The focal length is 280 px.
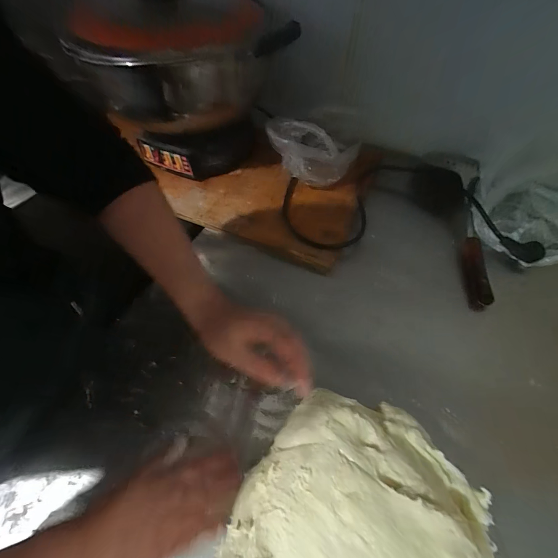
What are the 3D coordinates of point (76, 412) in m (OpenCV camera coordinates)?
(-0.253, 0.167, 0.355)

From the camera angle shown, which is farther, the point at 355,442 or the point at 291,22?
the point at 291,22

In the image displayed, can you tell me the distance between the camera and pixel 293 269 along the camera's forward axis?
477mm

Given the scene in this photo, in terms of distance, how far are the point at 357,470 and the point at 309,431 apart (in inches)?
2.07

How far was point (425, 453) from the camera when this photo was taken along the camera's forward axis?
11.00 inches

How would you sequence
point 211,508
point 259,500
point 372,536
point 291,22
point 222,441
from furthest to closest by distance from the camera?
point 291,22
point 222,441
point 211,508
point 259,500
point 372,536

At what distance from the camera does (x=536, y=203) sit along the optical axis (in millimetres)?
483

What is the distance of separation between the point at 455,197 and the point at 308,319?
1.166ft

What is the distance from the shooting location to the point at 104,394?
1.220 feet

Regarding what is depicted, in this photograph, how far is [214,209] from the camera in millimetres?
549

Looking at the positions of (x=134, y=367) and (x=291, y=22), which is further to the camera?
(x=291, y=22)

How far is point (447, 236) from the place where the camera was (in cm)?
51.8

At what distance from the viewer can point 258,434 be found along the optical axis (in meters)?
0.346

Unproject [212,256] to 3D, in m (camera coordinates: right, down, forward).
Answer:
(-0.124, -0.042, 0.531)

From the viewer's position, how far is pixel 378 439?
26.7 centimetres

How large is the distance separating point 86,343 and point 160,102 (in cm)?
40.3

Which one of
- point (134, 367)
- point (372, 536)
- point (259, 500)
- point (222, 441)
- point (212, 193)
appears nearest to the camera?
point (372, 536)

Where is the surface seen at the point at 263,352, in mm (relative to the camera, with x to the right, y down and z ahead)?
(-14, 67, 258)

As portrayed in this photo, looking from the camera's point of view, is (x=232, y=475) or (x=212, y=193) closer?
(x=232, y=475)

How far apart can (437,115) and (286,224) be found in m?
0.362

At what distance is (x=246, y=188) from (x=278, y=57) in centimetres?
22.7

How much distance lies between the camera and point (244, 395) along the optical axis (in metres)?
0.370

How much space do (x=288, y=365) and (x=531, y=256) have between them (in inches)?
18.69
